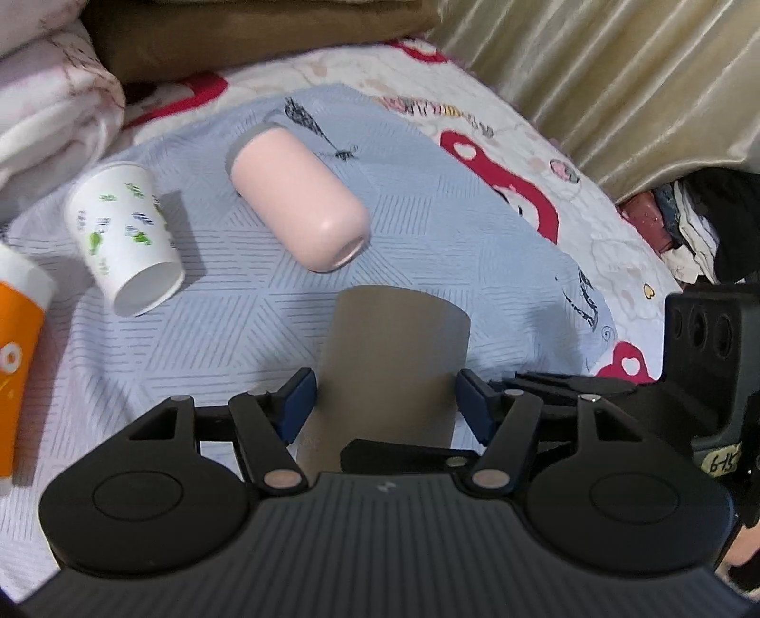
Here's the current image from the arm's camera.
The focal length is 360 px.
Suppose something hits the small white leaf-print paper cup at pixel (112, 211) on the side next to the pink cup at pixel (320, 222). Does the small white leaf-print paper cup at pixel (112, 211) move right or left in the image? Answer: Left.
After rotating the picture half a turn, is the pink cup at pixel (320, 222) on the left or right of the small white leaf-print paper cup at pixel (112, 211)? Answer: Left.
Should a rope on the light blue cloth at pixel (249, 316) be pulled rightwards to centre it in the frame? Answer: Yes.
